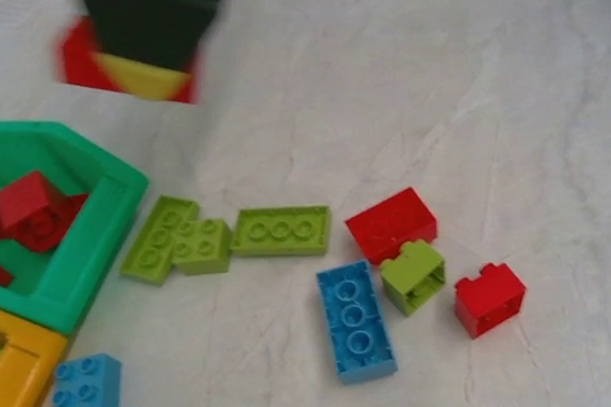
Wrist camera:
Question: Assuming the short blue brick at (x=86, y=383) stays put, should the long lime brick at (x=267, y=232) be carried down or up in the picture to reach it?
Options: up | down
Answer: down

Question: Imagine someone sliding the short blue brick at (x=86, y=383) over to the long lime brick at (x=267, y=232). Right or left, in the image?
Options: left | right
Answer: right

